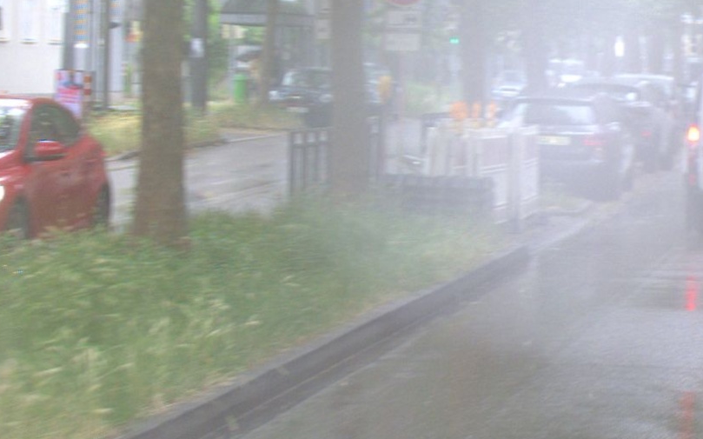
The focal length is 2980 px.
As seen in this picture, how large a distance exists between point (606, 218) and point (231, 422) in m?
21.9

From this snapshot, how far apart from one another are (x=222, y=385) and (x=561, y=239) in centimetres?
1713

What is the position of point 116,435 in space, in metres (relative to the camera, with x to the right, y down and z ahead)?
(-0.94, 0.86, 12.04)

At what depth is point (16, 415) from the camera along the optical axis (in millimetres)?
10697

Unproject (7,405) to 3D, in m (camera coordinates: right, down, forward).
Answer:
(-1.24, 0.67, 10.80)

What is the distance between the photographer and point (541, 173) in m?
32.4

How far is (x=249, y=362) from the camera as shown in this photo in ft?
48.9

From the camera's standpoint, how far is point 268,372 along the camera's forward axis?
15.1m

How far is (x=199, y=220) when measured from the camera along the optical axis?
755 inches

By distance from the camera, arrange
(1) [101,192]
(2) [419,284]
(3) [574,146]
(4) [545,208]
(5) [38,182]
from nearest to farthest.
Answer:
(2) [419,284] < (5) [38,182] < (1) [101,192] < (4) [545,208] < (3) [574,146]

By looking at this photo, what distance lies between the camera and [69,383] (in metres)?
10.5

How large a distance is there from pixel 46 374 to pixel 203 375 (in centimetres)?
217

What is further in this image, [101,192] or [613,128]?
[613,128]

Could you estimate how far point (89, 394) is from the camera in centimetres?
1223

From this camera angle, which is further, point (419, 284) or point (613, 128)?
point (613, 128)

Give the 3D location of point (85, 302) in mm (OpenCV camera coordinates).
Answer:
(-1355, 423, 15266)

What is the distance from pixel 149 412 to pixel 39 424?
1.60 m

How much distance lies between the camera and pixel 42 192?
2268cm

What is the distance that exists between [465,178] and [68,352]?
18.1 m

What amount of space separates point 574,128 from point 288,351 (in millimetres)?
23149

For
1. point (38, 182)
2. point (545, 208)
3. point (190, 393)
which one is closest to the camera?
point (190, 393)

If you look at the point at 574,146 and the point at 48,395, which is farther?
the point at 574,146

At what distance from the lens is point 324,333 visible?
16.8 m
